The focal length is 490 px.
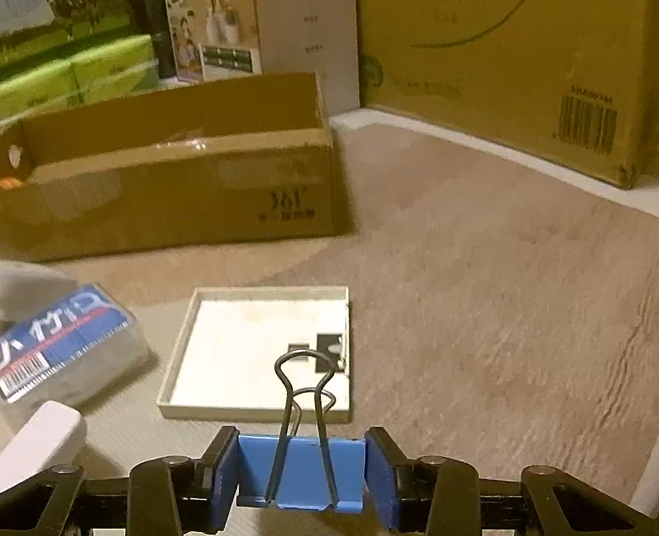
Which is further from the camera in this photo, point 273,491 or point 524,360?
point 524,360

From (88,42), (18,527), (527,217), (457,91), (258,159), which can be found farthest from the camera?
(88,42)

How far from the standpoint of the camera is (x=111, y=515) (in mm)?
78

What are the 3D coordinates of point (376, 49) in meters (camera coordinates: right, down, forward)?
(0.054, -0.245, 0.519)

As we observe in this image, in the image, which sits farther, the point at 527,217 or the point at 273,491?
the point at 527,217

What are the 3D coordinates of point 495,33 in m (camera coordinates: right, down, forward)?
(0.155, -0.220, 0.408)

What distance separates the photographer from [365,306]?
0.896 feet

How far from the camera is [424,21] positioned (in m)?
0.455

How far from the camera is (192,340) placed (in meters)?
0.254

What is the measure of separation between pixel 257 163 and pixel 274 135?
0.205 meters

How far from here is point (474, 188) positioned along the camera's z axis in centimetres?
38.7

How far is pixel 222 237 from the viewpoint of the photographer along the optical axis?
0.327 meters

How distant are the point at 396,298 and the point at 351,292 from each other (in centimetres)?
2.6

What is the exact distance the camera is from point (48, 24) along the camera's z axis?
581mm

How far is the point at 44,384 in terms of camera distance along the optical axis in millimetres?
198

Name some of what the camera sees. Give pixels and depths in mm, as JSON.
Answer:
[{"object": "long brown cardboard box", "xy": [171, 205], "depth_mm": 311}, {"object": "tall brown carton", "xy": [490, 12], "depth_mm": 400}]

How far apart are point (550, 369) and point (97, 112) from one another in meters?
0.477

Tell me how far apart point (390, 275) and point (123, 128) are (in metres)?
0.348
